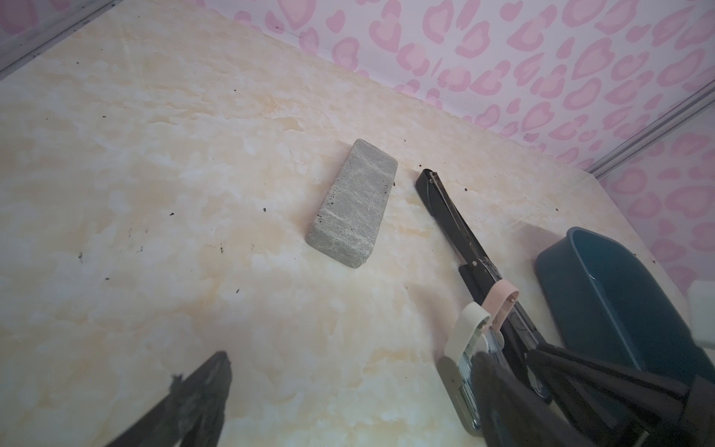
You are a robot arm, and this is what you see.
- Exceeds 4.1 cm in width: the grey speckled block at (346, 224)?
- yes
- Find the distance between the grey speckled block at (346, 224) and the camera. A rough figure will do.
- 10 in
